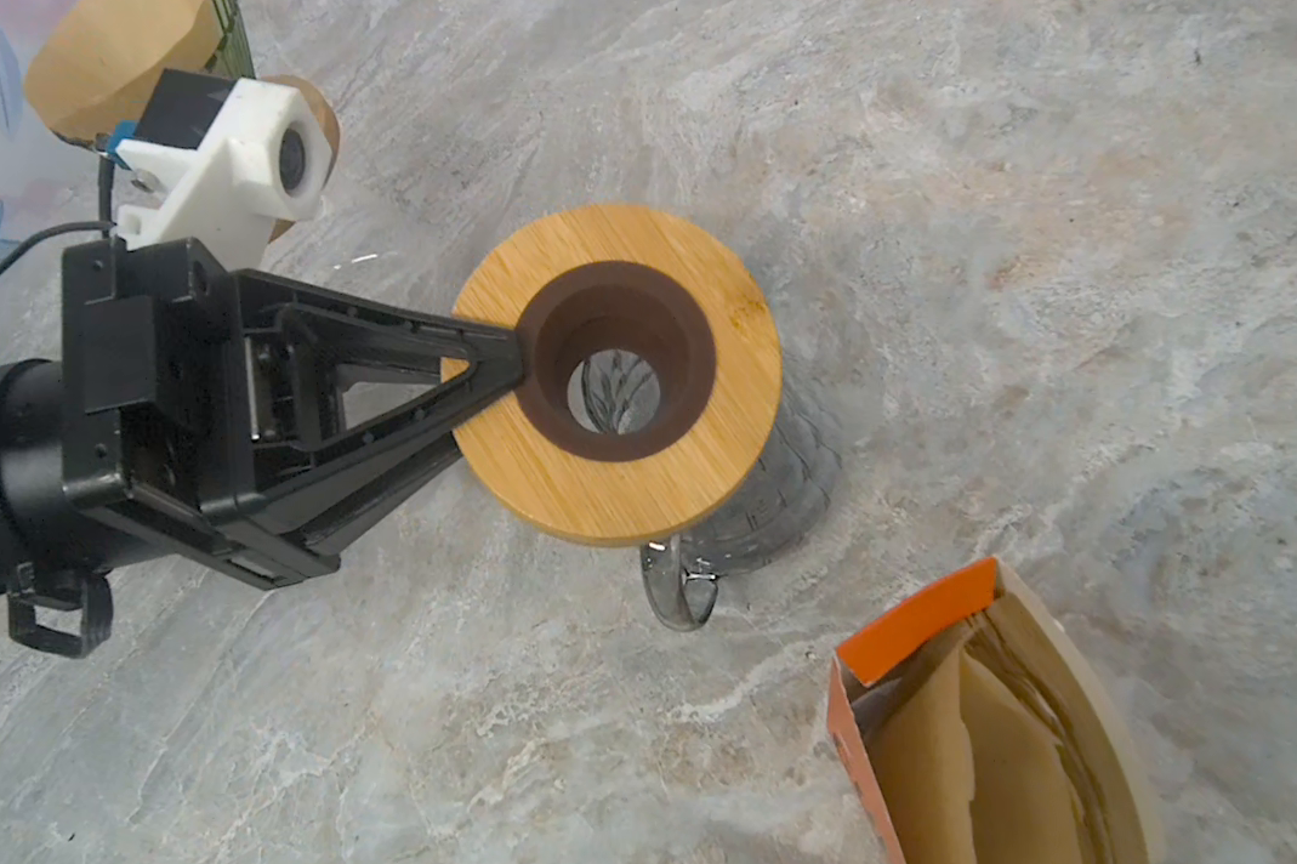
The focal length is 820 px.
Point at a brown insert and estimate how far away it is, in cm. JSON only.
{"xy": [606, 307], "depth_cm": 25.8}
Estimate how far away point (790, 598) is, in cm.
36.0
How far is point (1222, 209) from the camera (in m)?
0.370
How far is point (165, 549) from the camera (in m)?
0.213
